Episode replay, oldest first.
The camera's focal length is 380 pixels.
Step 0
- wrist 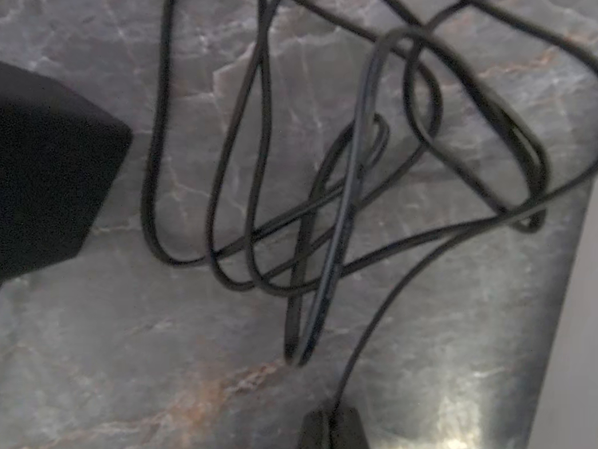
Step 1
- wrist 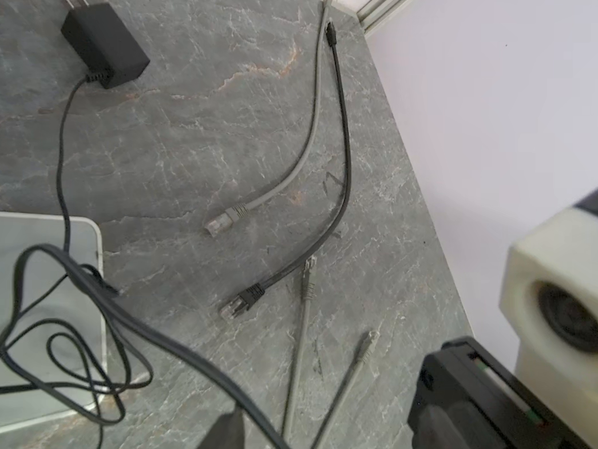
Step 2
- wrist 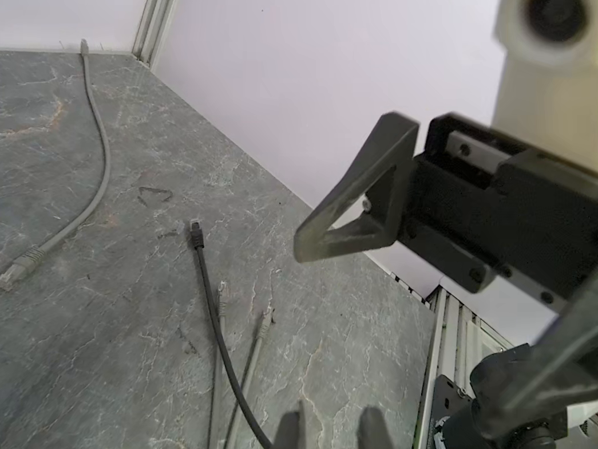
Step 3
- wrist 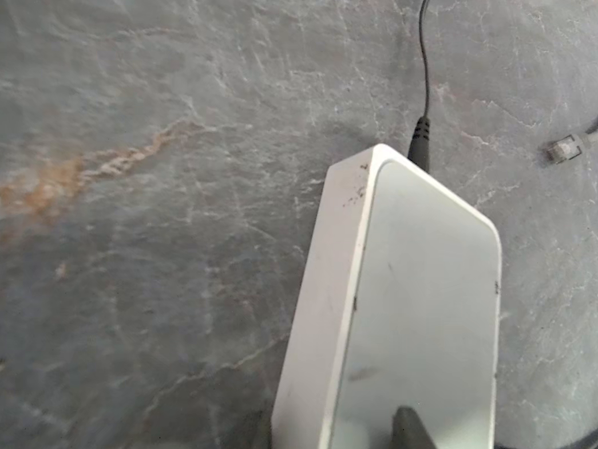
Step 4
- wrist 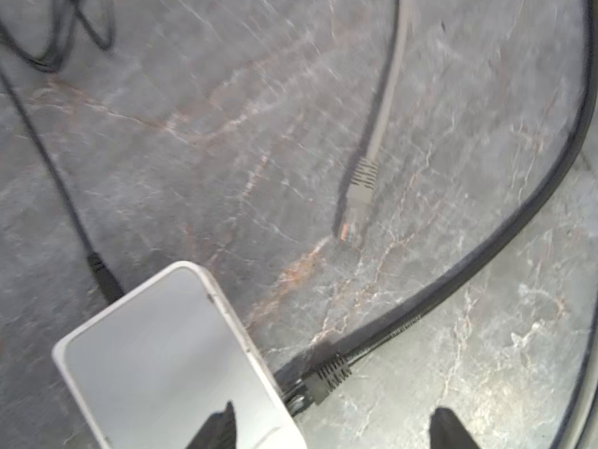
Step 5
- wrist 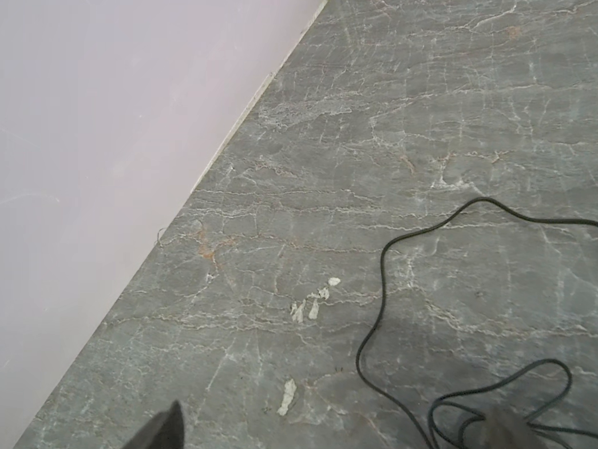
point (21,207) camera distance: 29.5 cm.
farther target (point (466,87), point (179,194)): Point (179,194).
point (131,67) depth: 34.1 cm.
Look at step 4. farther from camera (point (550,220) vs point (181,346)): Point (550,220).
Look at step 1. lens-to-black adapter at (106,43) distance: 29.2 cm.
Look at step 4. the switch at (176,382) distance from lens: 17.4 cm.
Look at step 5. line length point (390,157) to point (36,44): 26.4 cm.
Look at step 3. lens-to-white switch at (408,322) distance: 10.5 cm.
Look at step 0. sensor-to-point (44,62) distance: 9.3 cm.
